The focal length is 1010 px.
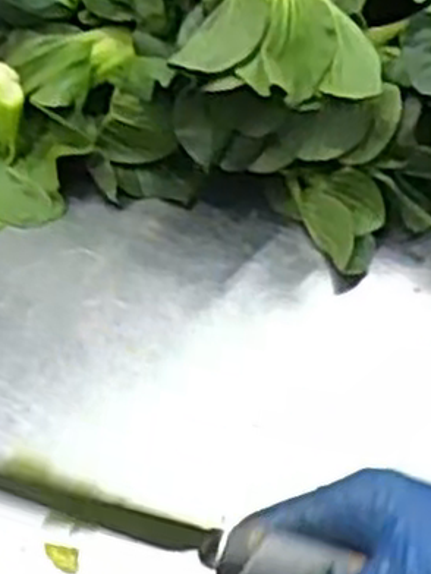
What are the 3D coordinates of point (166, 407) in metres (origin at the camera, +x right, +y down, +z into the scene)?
(-0.025, 0.062, 0.521)

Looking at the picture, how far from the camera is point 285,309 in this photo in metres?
0.563

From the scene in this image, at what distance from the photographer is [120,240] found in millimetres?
586

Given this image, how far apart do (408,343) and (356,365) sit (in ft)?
0.104

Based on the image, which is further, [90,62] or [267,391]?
[90,62]

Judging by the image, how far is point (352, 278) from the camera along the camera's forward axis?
572 mm

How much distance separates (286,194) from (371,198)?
4.8 cm

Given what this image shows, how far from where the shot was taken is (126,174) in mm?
600

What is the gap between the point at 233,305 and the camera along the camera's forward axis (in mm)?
563

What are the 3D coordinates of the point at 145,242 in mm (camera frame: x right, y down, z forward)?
(-40, -25, 589)

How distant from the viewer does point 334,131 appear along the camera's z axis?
22.28 inches

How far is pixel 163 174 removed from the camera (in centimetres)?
59.9

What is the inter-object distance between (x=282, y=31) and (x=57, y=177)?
148mm

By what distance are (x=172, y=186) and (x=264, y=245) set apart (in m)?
0.064

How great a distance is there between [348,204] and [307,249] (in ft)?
0.110

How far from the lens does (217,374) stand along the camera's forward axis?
21.06 inches

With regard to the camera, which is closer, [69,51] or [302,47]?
[302,47]

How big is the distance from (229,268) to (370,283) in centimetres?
7.7

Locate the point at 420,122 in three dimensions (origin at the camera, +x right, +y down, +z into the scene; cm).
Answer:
(10.9, -8.7, 58.1)

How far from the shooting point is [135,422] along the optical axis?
0.516m
